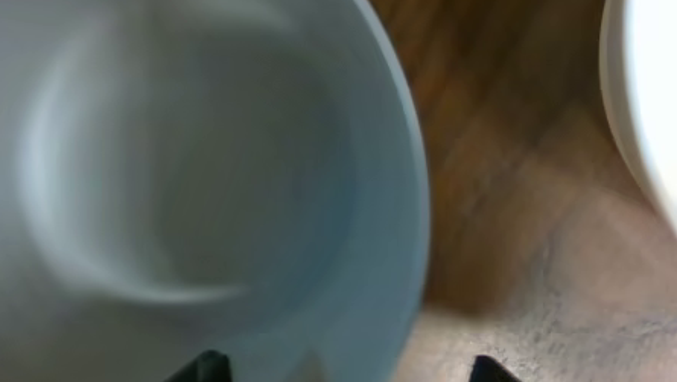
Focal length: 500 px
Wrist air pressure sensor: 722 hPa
(1) Check whether the distance from the camera to the point at (633, 195) exceeds 60 mm. Answer yes or no.
Solution: Yes.
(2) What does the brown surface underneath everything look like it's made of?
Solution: It looks like wood, with a visible brown grain.
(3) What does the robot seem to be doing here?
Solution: It seems to be reaching down towards some dishes, though the exact task isn't clear from this photo.
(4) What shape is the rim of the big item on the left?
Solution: Its rim is curved and looks round.
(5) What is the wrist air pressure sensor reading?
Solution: 722 hPa
